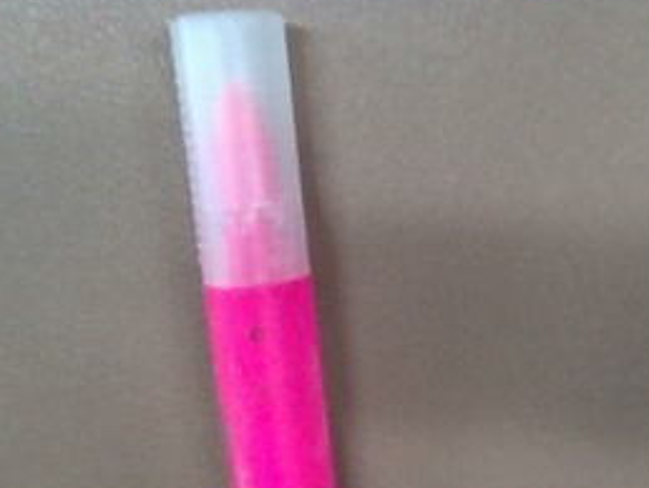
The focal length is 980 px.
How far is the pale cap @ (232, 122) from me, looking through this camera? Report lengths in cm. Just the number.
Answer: 13.2
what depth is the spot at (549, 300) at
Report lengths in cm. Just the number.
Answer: 13.7
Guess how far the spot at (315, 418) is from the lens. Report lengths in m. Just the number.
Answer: 0.135
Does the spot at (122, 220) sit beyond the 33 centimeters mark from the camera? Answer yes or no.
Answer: No.
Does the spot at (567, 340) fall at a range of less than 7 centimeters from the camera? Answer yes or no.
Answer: No.
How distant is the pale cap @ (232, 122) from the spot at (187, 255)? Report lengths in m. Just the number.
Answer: 0.023
